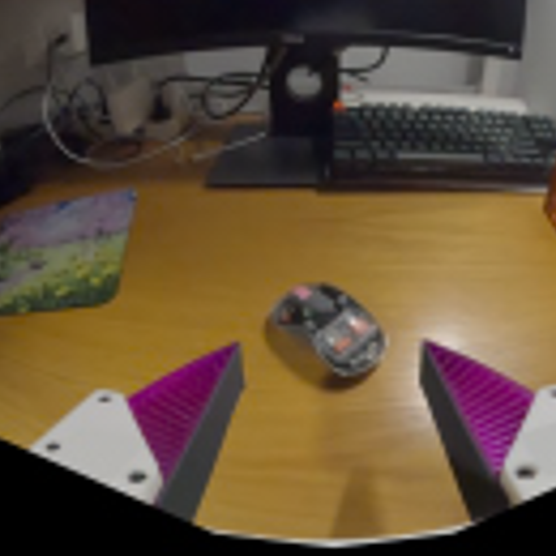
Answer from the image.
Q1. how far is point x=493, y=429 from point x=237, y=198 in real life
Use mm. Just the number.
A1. 420

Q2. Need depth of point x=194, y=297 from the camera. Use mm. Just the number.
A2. 357

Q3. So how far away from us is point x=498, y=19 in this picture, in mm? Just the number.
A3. 297

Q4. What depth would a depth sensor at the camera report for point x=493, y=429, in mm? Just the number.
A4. 87

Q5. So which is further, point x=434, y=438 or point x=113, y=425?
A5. point x=434, y=438

